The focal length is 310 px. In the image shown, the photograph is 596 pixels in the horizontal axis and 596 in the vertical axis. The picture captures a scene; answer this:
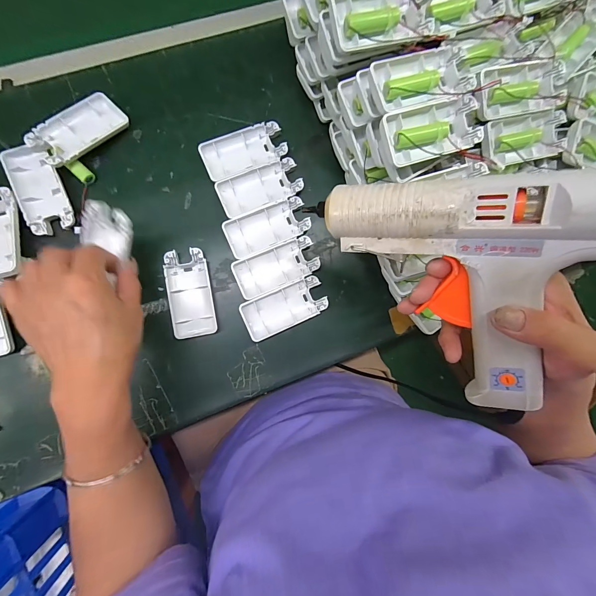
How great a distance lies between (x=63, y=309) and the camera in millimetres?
219

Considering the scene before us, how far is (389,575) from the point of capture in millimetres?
171

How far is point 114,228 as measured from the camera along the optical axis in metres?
0.283

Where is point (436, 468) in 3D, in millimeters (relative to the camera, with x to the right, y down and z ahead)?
(99, 123, 223)

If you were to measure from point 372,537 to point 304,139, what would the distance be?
1.259 ft

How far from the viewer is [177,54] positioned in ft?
1.160

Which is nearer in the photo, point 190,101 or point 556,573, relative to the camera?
point 556,573

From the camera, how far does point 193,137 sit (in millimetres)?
357

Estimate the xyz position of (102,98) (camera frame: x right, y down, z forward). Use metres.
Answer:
(-0.213, -0.217, 0.337)

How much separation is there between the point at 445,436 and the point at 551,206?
0.617ft

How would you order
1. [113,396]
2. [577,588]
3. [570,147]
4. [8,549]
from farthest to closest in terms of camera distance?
[570,147], [8,549], [113,396], [577,588]

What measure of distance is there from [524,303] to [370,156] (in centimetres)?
19.7

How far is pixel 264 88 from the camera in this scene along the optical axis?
0.368 m

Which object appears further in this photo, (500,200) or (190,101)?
(190,101)

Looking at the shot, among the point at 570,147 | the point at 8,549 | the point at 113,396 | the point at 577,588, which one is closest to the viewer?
the point at 577,588

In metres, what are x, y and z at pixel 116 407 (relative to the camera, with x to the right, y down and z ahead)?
(-0.135, 0.081, 0.230)

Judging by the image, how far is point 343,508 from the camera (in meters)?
0.210

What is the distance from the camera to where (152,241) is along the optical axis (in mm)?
342

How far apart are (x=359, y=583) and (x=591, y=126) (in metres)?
0.457

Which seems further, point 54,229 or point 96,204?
point 54,229

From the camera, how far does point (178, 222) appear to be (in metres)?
0.348

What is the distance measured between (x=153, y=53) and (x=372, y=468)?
18.81 inches

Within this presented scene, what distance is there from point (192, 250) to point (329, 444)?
23.6 centimetres
